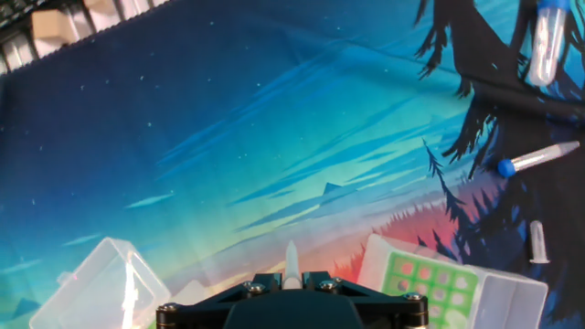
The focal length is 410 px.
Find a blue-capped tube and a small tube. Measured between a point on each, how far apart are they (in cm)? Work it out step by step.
Blue-capped tube: at (547, 35), depth ≈ 51.2 cm
Small tube: at (537, 232), depth ≈ 52.7 cm
Difference across the image ≈ 24.7 cm
Depth difference = 52.7 − 51.2 = 1.5 cm
Total distance = √(difference across the image² + depth difference²) = √(24.7² + 1.5²) = 24.7 cm
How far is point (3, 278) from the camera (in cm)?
52.9
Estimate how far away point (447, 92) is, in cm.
52.5
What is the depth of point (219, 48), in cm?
52.9
